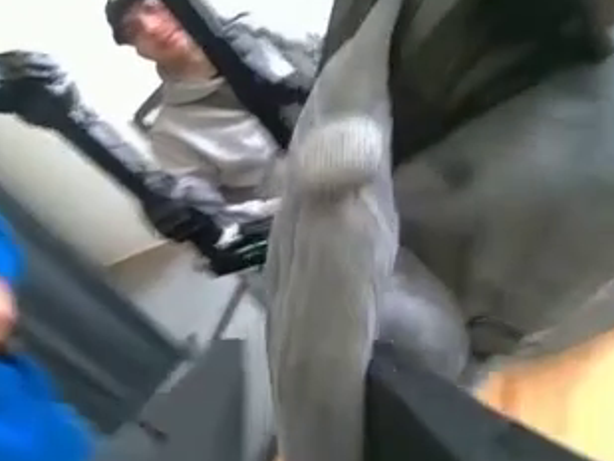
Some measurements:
Looking at the spot at pixel (215,159) and the spot at pixel (72,271), what sits nearer the lens is the spot at pixel (215,159).
From the look of it, the spot at pixel (179,112) is 1.5 m from the camera.
The spot at pixel (189,322) is at a depth of 2.9 m.
